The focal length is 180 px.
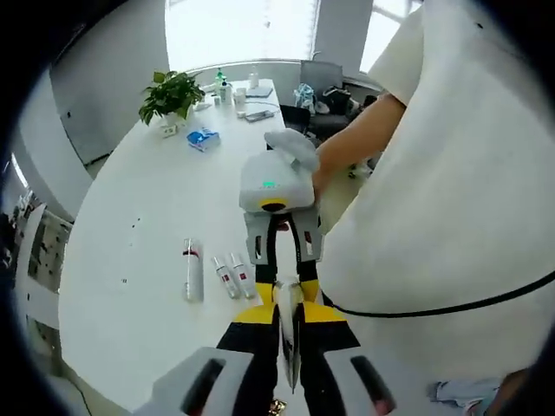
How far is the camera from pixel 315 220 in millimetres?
207

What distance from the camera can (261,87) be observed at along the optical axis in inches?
47.03

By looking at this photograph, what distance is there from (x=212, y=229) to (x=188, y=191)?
0.626ft

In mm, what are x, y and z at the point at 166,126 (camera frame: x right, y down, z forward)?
(-648, -505, 740)

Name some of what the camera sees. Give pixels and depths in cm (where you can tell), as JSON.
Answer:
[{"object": "white table", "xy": [121, 286]}, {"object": "larger white bottle", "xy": [192, 269], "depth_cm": 40.3}, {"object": "potted plant", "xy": [166, 94], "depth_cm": 59.1}, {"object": "blue pack", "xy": [201, 138], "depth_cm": 66.1}]

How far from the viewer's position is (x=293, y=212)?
0.21 metres

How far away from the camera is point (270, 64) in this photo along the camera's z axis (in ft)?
4.97

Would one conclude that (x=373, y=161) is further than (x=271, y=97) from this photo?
Yes

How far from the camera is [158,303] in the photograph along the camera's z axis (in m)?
0.37

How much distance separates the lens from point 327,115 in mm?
1420

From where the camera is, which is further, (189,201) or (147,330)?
(189,201)

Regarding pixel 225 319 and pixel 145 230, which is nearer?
pixel 225 319

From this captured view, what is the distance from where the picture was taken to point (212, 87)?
1.17 meters

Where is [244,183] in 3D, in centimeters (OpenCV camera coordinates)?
(-4.0, -3.5, 16.9)

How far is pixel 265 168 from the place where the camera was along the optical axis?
165 millimetres

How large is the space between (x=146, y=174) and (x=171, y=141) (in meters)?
0.24

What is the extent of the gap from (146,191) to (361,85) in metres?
2.10

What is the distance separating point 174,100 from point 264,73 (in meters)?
1.49
